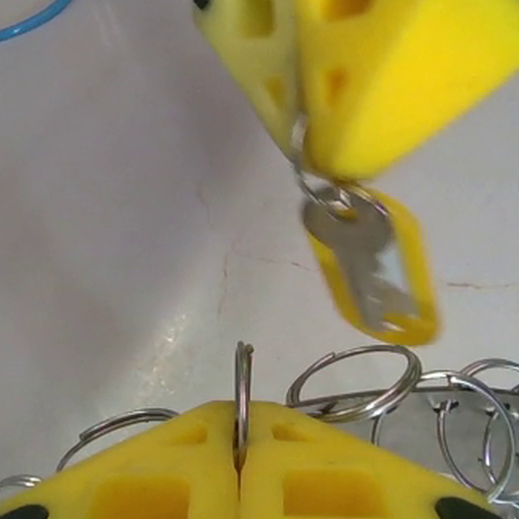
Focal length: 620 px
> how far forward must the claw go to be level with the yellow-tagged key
Around 20mm to go.
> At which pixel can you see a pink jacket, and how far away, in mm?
I can't answer that: there isn't a pink jacket in the photo.
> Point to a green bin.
This image doesn't seem to have a green bin in it.
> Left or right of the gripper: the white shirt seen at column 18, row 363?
I can't spot any white shirt.
